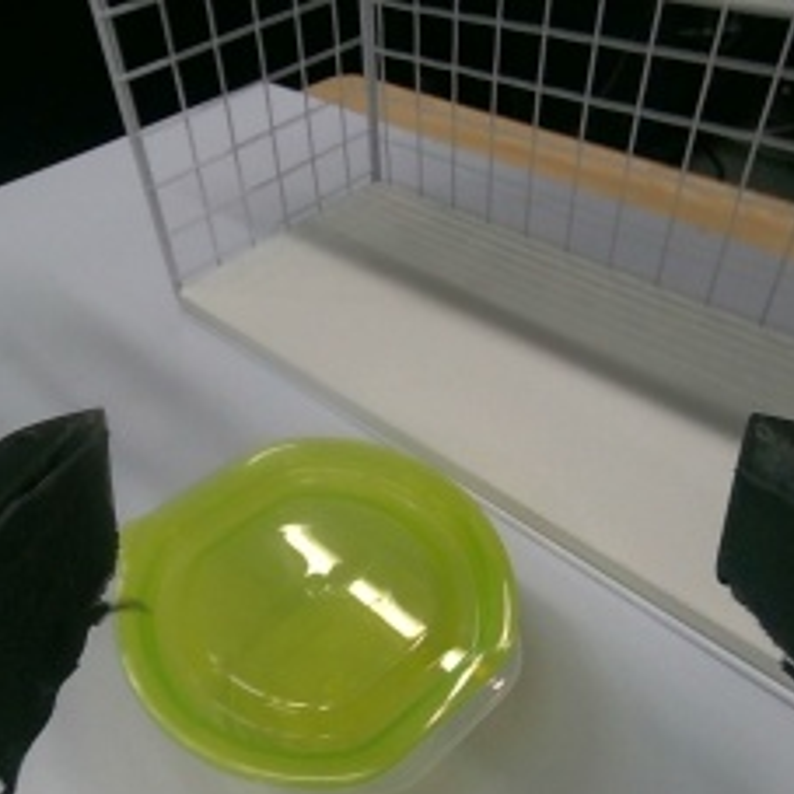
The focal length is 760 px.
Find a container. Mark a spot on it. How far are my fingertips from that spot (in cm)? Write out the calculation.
Where the fingertips would meet: at (400, 477), depth ≈ 11.2 cm
Container: at (320, 613), depth ≈ 21.3 cm
Forward = object depth − fingertip depth = 21.3 − 11.2 = 10.1 cm
Right of the fingertips ≈ -1.4 cm
Down from the fingertips ≈ 4.6 cm
Distance = √(forward² + right² + down²) = √(10.1² + (-1.4)² + 4.6²) = 11.2 cm
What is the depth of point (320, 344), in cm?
35.7
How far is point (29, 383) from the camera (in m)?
0.376
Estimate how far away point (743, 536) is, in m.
0.088
